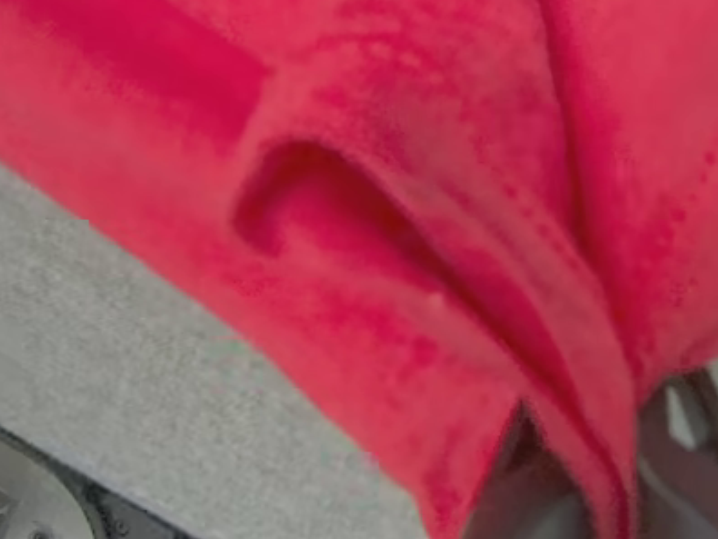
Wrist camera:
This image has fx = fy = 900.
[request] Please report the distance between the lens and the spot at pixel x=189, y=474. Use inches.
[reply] Maybe 7 in.
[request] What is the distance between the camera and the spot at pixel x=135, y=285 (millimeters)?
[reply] Close to 165 mm.
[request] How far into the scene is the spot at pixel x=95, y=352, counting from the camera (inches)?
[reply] About 7 in.
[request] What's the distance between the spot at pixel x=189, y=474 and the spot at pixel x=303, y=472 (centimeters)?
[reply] Roughly 2 cm.
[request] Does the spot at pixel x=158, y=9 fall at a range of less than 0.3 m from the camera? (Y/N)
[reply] Y
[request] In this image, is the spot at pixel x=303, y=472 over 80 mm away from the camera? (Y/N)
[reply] Y
